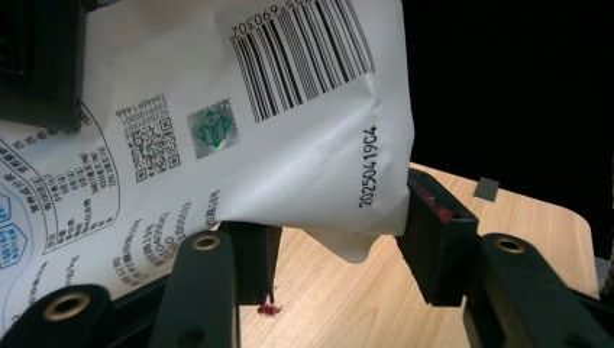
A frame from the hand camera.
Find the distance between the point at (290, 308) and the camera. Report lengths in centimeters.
21.9cm
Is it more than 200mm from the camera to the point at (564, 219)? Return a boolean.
true
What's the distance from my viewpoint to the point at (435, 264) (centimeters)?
7.3cm
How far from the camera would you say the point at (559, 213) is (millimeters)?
315mm
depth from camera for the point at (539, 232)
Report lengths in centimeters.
29.1cm
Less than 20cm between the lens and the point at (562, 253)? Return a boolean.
false
